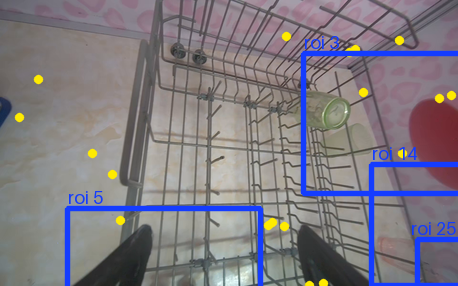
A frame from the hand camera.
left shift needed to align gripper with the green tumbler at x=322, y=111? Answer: nope
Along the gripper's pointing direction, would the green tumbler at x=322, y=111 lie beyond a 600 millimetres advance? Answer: nope
